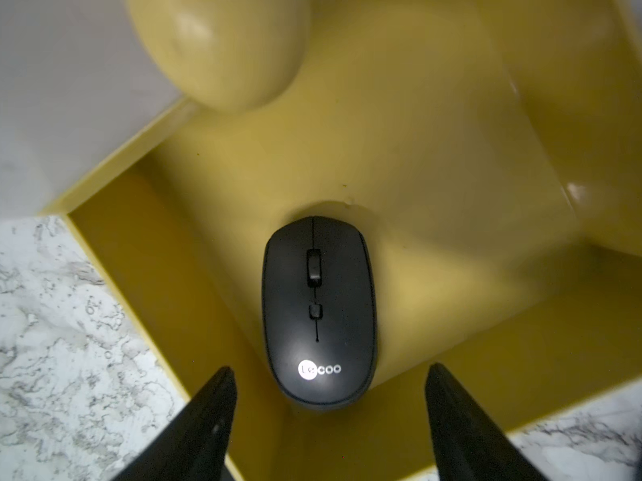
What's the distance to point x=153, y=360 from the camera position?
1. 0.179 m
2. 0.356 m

1

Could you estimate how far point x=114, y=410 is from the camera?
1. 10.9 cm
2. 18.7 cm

2

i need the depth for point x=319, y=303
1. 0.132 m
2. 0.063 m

1

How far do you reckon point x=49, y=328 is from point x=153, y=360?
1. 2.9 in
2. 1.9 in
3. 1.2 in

1

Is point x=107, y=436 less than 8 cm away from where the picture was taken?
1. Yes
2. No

2

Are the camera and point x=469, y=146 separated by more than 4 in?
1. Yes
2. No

1

